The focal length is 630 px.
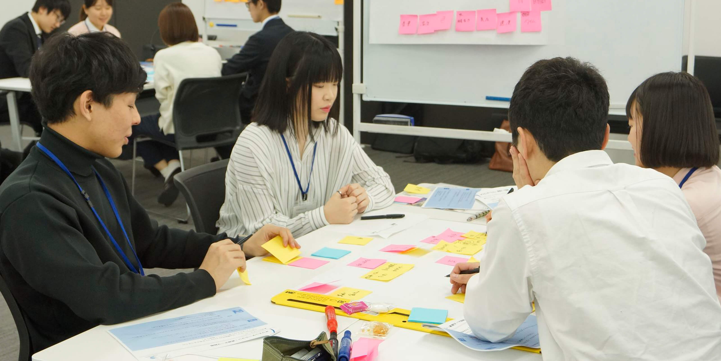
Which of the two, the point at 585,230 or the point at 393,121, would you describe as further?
the point at 393,121

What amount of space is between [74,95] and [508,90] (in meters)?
2.44

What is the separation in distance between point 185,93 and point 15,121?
1.52 meters

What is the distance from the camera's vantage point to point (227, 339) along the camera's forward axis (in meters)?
1.18

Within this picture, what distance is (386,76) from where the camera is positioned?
12.0 feet

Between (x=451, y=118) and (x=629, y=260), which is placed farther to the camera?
(x=451, y=118)

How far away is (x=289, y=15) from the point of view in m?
6.03

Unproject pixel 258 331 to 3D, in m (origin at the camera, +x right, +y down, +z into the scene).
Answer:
(-0.20, 0.29, 1.22)

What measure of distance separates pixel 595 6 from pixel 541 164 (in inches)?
86.3

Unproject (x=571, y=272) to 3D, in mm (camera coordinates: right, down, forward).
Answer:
(334, 146, 1004)

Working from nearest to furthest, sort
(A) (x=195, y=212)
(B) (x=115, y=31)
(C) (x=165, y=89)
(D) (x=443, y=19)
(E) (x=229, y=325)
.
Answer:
(E) (x=229, y=325), (A) (x=195, y=212), (D) (x=443, y=19), (C) (x=165, y=89), (B) (x=115, y=31)

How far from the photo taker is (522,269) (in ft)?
3.42

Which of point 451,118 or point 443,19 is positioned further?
point 451,118

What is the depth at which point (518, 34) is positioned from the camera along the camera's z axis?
3203 mm

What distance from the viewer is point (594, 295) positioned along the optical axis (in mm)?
993

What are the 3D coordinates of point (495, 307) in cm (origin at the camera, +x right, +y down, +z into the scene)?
(23, 22, 109)

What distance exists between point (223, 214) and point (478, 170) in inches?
142

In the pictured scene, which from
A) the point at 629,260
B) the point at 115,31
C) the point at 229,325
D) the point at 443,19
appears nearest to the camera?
the point at 629,260

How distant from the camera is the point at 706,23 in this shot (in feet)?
16.2

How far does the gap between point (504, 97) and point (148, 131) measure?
2.29 m

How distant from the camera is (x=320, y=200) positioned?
2299mm

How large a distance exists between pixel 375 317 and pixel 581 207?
0.48 m

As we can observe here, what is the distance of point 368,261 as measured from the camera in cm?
164
